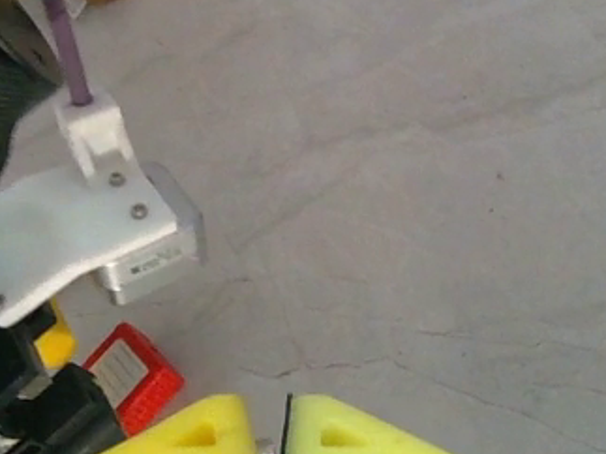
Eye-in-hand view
Operator: Estimate depth: the spot at (400, 445). (Unit: metres)
Robot: 0.080
Operator: Need depth of the spot at (0, 391) from the camera. (Unit: metres)
Robot: 0.228
Operator: ok so the spot at (426, 338) and the spot at (342, 30), which one is further away from the camera in this shot
Robot: spot at (342, 30)
Operator: Of the spot at (351, 12) and the spot at (441, 229), is the latter farther from the camera? Reply YES or NO.
Robot: NO
Operator: Find out if the spot at (490, 164) is farther than 0.8m from the camera
Reply YES or NO.
Robot: NO
Operator: Estimate the distance that separates the spot at (426, 338) and the spot at (342, 30). (Unit: metres)
Robot: 0.194
